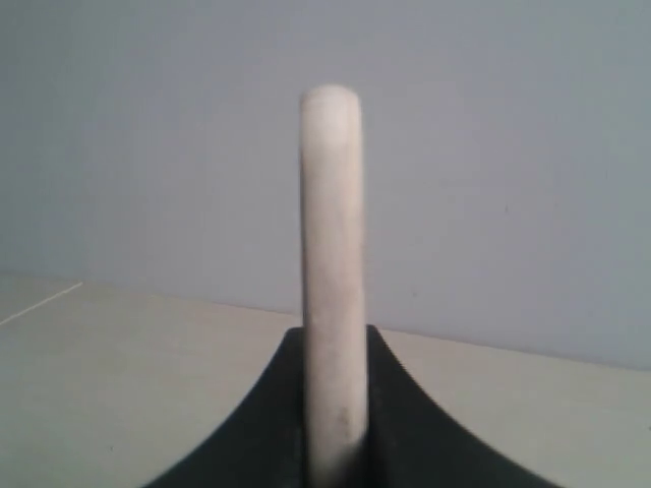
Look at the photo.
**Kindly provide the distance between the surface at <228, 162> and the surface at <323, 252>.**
Approximately 48.3 centimeters.

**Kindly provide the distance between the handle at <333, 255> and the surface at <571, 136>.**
Approximately 32.4 centimeters.

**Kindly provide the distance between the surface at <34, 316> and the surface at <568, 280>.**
Approximately 70.7 centimeters.

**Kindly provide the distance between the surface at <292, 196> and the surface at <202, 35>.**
Approximately 18.1 centimeters.

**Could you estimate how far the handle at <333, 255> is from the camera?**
Approximately 7.9 centimeters.

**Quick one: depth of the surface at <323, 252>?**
Approximately 7.9 centimeters.

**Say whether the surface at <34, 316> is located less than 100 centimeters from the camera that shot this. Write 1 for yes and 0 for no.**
1

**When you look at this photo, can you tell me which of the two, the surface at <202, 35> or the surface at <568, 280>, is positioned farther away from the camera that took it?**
The surface at <202, 35>.

